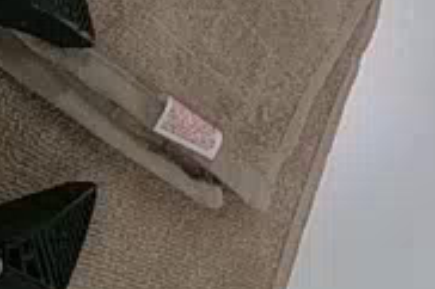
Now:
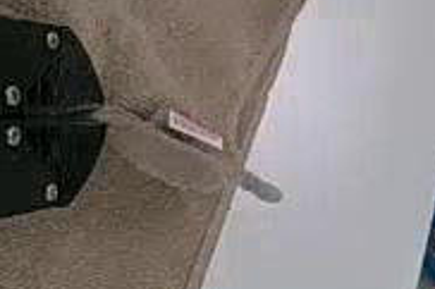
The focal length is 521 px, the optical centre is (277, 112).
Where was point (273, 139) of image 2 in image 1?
[375, 125]
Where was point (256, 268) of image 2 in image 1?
[361, 260]
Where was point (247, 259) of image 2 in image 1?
[352, 250]
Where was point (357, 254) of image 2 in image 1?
out of view
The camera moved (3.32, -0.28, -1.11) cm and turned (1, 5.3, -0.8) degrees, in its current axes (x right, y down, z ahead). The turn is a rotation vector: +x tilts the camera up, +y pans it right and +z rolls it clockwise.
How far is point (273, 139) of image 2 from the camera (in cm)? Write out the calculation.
Match in image 1: (375, 125)
Lens distortion: small
Corrected for the turn = (375, 125) rotated by (-1, -5.3, 0.8) degrees = (326, 135)
Disparity in x = 326 - 273 = 53 px
Pixels from centre = 326 - 277 = 49 px
Depth = (focal length * move right - pixels from centre * move ahead) / disparity = (521 * 3.32 - 49 * (-1.11)) / 53 = (1729.72 - (-54.39)) / 53 = 1784.11 / 53 = 33.7 cm
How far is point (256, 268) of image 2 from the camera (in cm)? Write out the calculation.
Match in image 1: (361, 260)
Lens distortion: small
Corrected for the turn = (361, 260) rotated by (-1, -5.3, 0.8) degrees = (310, 269)
Disparity in x = 310 - 256 = 54 px
Pixels from centre = 310 - 277 = 33 px
Depth = (focal length * move right - pixels from centre * move ahead) / disparity = (521 * 3.32 - 33 * (-1.11)) / 54 = (1729.72 - (-36.63)) / 54 = 1766.35 / 54 = 32.7 cm
